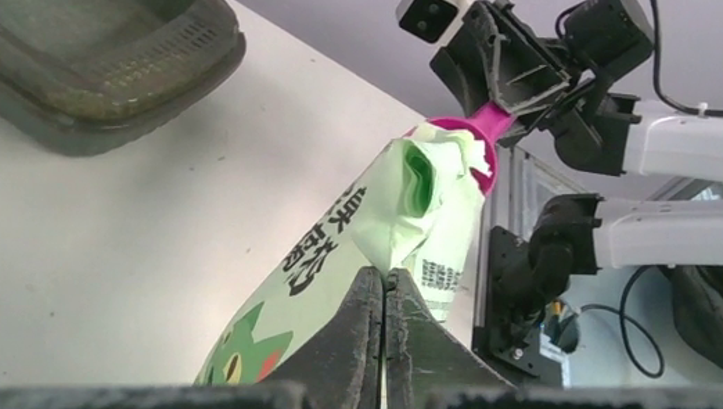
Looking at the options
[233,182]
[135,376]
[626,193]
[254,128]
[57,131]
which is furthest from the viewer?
[626,193]

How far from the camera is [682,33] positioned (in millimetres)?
774

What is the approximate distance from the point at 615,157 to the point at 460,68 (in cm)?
16.7

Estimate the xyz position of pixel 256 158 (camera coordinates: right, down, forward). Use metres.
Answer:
(-0.109, -0.048, 0.636)

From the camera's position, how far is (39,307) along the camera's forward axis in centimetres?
43.6

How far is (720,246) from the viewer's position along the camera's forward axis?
53.0 centimetres

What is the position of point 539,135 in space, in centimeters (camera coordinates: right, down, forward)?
(27.8, -10.8, 91.4)

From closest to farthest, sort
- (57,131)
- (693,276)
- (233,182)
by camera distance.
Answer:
(57,131)
(233,182)
(693,276)

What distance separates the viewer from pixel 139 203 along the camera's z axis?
0.53 meters

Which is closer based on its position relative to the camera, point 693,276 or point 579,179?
point 693,276

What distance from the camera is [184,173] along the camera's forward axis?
57.6 cm

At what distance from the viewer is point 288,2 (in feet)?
2.79

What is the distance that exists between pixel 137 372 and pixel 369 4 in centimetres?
58.6

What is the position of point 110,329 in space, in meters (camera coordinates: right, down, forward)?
(-0.186, 0.093, 0.451)

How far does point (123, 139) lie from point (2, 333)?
7.28 inches

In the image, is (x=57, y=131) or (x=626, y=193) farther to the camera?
(x=626, y=193)

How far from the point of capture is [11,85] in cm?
46.5

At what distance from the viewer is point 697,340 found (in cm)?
82.0

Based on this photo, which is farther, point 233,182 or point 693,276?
point 693,276

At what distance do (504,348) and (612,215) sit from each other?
0.18 metres

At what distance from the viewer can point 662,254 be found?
0.56 metres

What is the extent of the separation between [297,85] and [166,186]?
25.5 cm

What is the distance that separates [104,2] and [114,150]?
20.8cm
